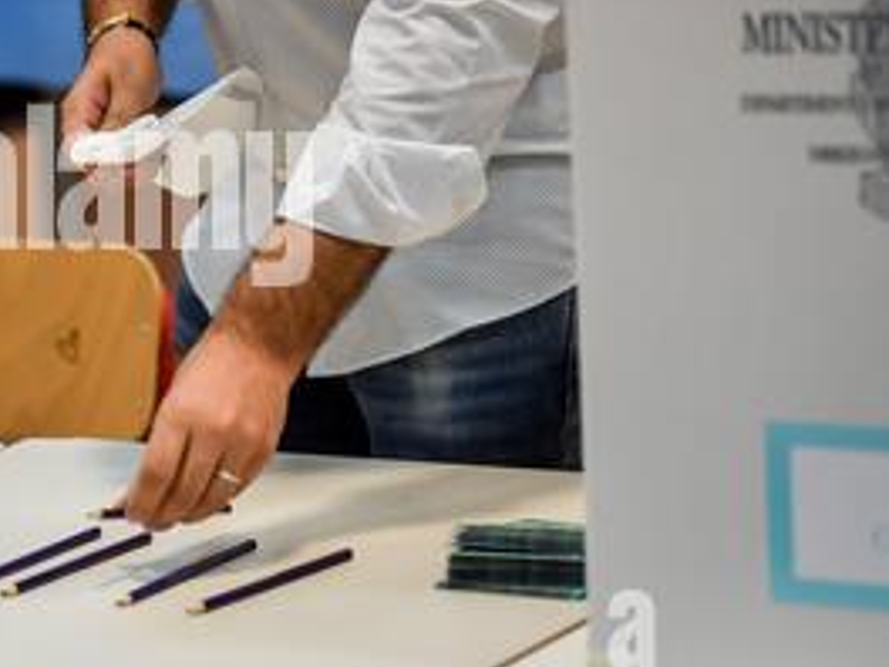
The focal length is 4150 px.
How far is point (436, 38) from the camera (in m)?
2.857
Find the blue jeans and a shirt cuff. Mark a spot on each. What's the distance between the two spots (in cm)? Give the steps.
Blue jeans: pixel (446, 395), depth ≈ 308.0 cm
Shirt cuff: pixel (382, 186), depth ≈ 282.2 cm
Difference in the image plane ≈ 16.4 cm
Depth difference = 308.0 − 282.2 = 25.8 cm
Distance = √(difference in the image plane² + depth difference²) = √(16.4² + 25.8²) = 30.6 cm
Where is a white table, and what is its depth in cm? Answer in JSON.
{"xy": [79, 634], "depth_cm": 266.2}
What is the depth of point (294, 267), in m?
2.823
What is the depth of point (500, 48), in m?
2.876
